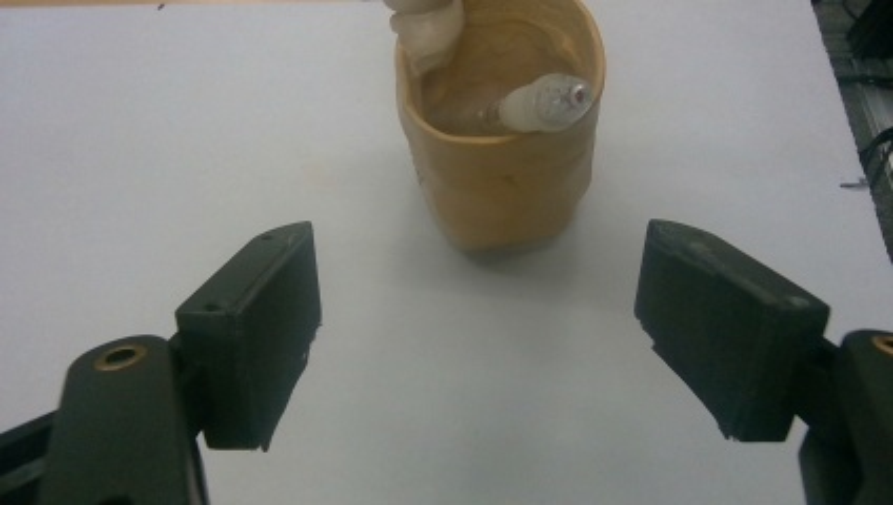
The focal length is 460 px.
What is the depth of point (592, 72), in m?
0.144
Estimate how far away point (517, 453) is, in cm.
16.3
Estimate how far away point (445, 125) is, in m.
0.204
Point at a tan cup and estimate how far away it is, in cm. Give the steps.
Location: (504, 184)
Edge pixels: (403, 125), (594, 125)
Size in pixels = 594 - 403 = 191 px
True size ≈ 6.0 cm
Depth = focal length * true size / size in pixels = 460 * 6.0 / 191 = 14.5 cm
